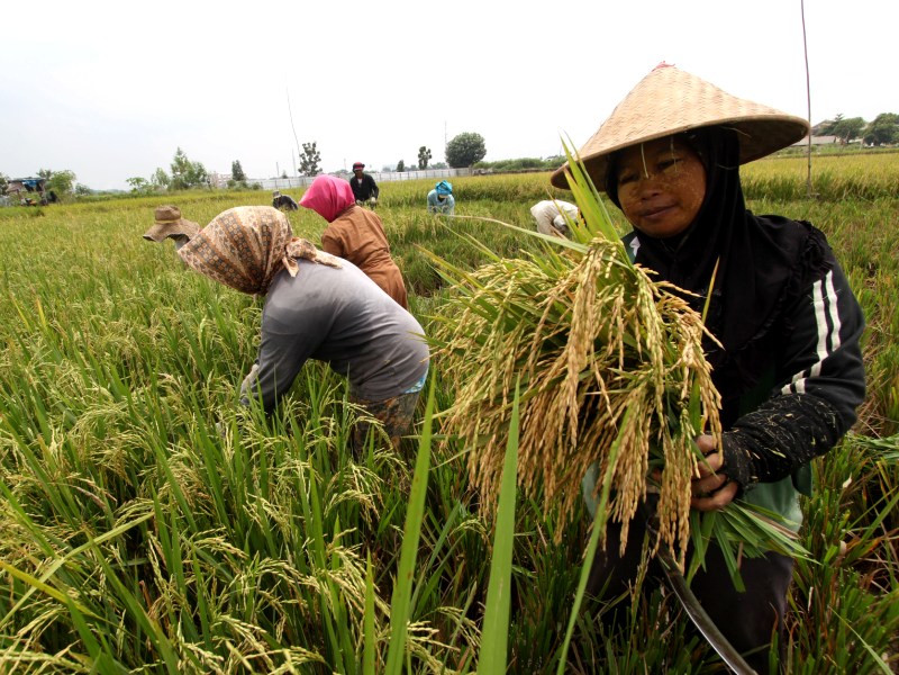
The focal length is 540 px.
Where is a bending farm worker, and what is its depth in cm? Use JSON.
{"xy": [314, 316], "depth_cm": 155.6}
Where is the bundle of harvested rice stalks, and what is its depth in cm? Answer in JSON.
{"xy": [587, 381], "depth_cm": 68.1}
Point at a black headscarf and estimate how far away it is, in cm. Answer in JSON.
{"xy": [741, 264], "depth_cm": 92.1}
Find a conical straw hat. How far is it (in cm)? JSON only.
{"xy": [678, 115], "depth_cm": 84.1}
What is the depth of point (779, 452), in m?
0.738
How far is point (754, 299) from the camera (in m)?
0.891
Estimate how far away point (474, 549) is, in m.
1.161
